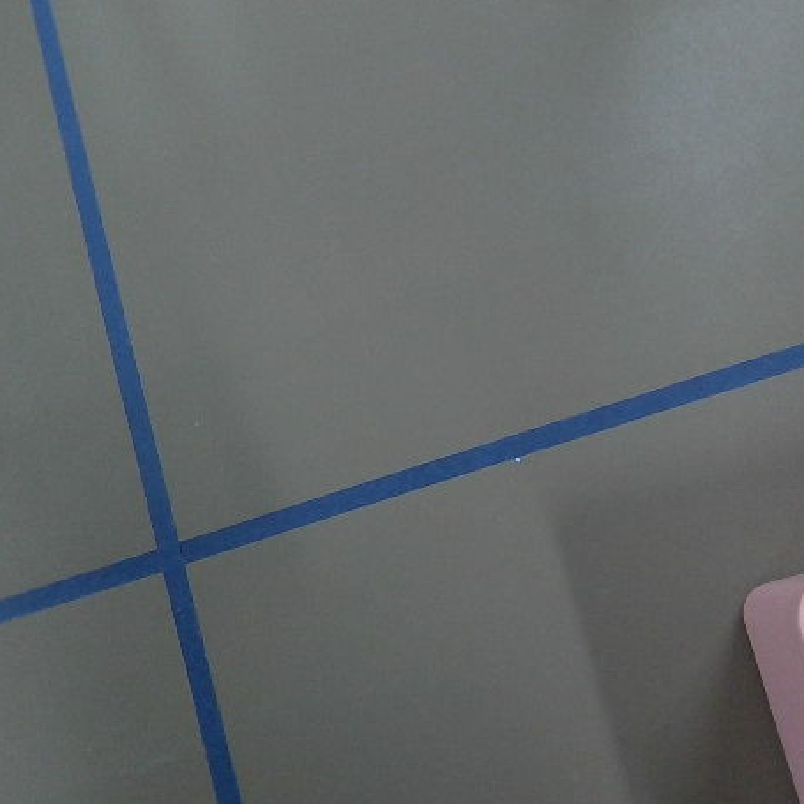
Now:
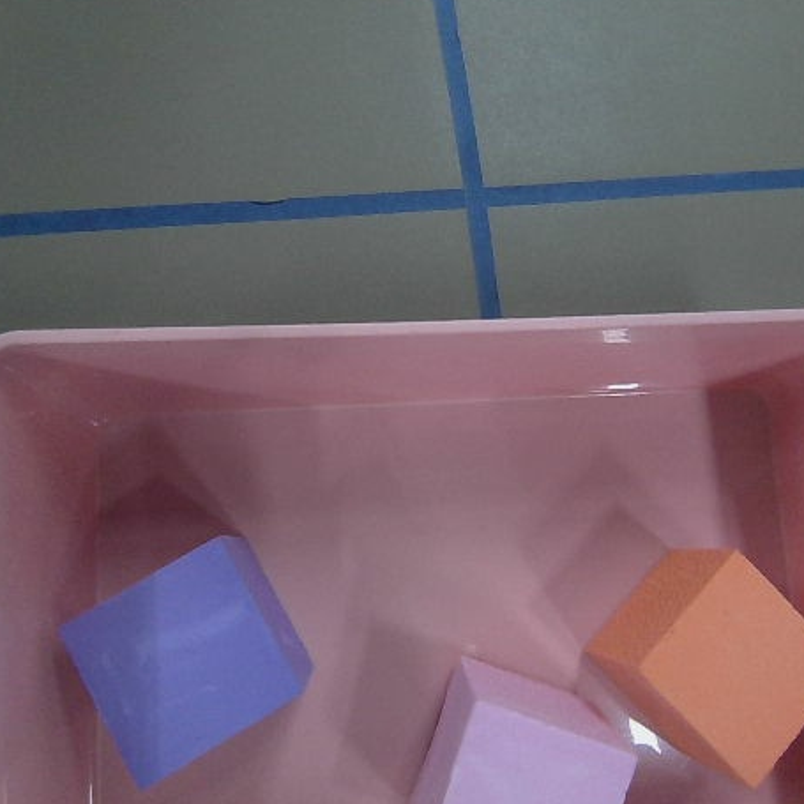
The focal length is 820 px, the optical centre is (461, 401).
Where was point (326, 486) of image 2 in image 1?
out of view
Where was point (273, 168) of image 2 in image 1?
out of view
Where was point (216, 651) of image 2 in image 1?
out of view
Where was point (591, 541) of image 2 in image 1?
out of view
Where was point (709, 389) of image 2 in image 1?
out of view
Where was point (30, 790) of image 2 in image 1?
out of view
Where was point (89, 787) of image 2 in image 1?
out of view
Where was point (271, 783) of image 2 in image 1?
out of view
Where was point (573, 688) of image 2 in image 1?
out of view
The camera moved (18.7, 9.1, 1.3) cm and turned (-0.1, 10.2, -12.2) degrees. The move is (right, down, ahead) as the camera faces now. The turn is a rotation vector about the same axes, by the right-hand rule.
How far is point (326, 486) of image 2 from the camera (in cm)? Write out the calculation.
Same point in image 1: out of view, so can't triangulate
Depth ≈ 35.7 cm
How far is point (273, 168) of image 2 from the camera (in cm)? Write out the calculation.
Same point in image 1: out of view, so can't triangulate
Depth ≈ 37.9 cm
